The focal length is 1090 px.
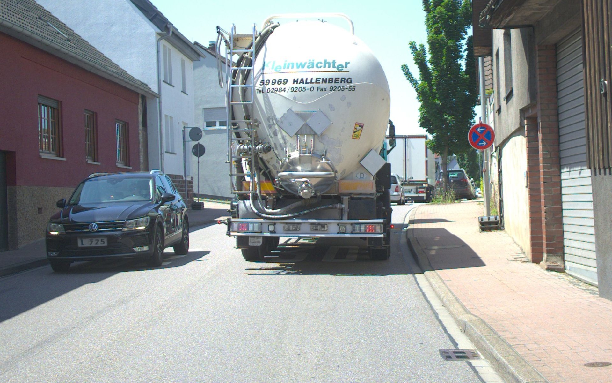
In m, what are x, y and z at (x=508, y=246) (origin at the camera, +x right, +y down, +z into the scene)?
(3.57, 1.02, 19.09)

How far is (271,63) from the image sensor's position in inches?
623

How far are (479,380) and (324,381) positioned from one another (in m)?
1.14

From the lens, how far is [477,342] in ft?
32.0

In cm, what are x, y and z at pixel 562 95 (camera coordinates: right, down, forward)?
(361, -128, 1529)

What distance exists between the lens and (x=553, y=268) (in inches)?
607

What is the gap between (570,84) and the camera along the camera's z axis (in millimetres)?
15217

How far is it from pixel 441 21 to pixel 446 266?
30.2 metres

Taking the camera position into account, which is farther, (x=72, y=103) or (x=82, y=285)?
(x=72, y=103)

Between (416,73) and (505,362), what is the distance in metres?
38.2

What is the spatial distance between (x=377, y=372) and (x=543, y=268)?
828 cm

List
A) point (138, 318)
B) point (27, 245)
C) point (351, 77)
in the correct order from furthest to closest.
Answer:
point (27, 245) > point (351, 77) > point (138, 318)

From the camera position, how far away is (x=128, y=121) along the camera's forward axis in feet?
116

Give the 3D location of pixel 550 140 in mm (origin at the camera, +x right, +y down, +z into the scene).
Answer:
(3454, -650, 15267)

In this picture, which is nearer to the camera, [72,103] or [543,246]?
[543,246]

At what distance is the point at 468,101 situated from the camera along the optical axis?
44.4 m

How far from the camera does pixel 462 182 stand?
54.7 metres

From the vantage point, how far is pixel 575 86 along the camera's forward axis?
48.3 feet

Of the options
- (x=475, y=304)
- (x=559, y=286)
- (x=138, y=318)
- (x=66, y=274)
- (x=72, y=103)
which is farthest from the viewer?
(x=72, y=103)

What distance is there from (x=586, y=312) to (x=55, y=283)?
8523 mm

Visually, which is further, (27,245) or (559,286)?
(27,245)

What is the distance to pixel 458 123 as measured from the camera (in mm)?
45490

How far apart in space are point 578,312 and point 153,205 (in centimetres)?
960
